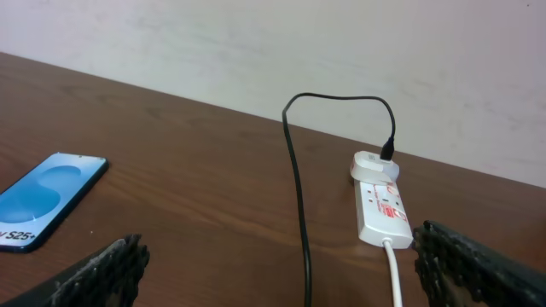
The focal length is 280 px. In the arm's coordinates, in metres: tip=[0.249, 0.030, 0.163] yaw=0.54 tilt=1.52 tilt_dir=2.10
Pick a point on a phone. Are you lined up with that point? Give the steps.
Phone: pixel (38, 200)
Spot straight below the gripper: below the image
Error right in the image ~ -0.229 m
Error up in the image ~ 0.172 m
Image right, in the arm's axes = (cos(yaw), sin(yaw)) = (cos(0.54), sin(0.54)) = (0.858, 0.514)
Image up, in the arm's axes = (-sin(yaw), cos(yaw)) = (-0.514, 0.858)
Move = error right * image right + error up * image up = -0.229 * (0.858, 0.514) + 0.172 * (-0.514, 0.858) = (-0.285, 0.030) m
Target = tip + move = (0.249, 0.030) + (-0.285, 0.030) = (-0.036, 0.060) m
Distance to move = sqrt((-0.285)**2 + 0.030**2) = 0.287 m
Lined up (within 0.02 m)? 0.287 >= 0.02, so no
